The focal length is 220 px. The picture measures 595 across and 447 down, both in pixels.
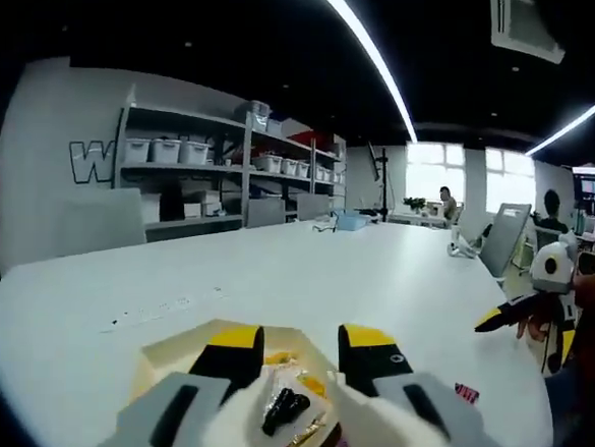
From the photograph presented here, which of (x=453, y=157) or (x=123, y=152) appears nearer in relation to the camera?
(x=123, y=152)

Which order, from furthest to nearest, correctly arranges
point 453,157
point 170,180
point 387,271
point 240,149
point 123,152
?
point 453,157 > point 240,149 > point 170,180 > point 123,152 > point 387,271

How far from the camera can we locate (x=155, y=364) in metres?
0.16

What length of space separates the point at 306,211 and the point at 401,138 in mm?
3994

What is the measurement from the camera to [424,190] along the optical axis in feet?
15.51

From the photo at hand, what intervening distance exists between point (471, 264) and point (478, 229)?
5.08 m

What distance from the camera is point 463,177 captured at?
13.484ft

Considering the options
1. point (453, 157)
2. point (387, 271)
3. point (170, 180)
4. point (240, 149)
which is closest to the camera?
point (387, 271)

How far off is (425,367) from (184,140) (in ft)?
9.75

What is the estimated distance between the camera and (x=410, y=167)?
4.93 meters

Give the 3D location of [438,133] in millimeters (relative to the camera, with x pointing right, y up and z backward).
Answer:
(3550, 2296, -4197)

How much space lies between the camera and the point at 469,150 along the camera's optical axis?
3.94 meters

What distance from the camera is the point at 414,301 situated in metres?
0.36

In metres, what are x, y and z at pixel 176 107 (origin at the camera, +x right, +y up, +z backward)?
(-1.569, 1.527, -2.166)

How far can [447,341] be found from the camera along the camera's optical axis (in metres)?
0.22

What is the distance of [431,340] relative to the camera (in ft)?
0.77

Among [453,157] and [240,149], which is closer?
[240,149]

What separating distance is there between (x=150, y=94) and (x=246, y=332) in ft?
9.80

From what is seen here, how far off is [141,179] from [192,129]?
866 millimetres

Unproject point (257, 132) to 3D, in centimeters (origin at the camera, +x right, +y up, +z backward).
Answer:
(-52.3, 120.0, -262.7)

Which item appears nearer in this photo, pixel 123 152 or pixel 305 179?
pixel 123 152

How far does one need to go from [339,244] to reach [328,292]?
1.555ft

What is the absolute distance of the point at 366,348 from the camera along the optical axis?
7.5 cm
